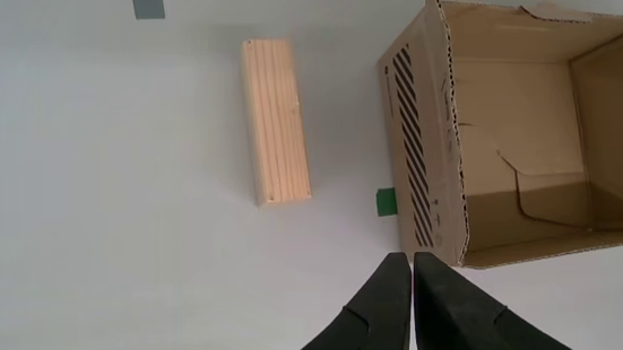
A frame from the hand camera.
The wooden block at (270, 80): how long?
=> That's around 4.9 inches.
Tell me the width of the wooden block at (270, 80) in the real world.
=> It measures about 1.5 inches.
From where this photo was taken, how far away is the wooden block at (270, 80)?
=> About 13.2 inches from the camera.
